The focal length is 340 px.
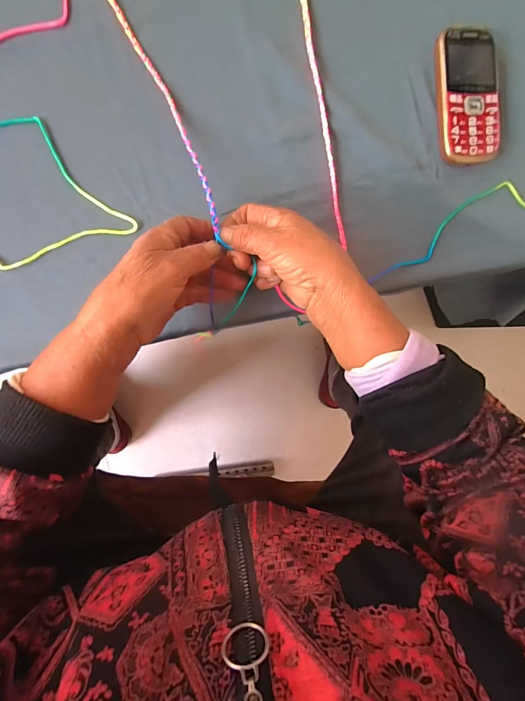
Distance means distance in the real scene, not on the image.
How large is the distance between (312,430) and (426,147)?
0.618m

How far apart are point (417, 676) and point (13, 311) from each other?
392 mm

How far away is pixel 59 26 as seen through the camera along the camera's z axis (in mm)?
298

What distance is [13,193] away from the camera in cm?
30.2

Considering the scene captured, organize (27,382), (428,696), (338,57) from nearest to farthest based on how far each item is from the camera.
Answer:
(428,696)
(27,382)
(338,57)

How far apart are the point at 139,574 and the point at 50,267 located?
0.884 ft

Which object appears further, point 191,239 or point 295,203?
point 295,203

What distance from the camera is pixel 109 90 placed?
0.309 metres

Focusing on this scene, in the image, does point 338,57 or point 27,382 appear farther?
point 338,57

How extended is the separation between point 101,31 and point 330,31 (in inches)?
8.58

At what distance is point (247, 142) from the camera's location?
1.082ft

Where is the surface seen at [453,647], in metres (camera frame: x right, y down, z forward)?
(0.095, 0.148, 0.173)

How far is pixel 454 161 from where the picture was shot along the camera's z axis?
0.359 m

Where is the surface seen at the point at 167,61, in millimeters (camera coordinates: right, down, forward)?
(-90, -271, 313)

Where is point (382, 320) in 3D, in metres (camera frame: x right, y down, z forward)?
(0.093, -0.023, 0.264)

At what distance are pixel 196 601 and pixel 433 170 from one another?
43.6cm

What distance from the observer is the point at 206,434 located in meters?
0.791

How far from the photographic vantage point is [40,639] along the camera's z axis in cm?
20.3

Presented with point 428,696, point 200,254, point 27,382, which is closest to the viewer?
point 428,696

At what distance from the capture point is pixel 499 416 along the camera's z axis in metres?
0.264

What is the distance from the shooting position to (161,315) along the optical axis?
10.25 inches

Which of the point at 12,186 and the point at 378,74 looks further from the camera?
the point at 378,74

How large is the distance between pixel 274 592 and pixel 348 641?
4.6 cm
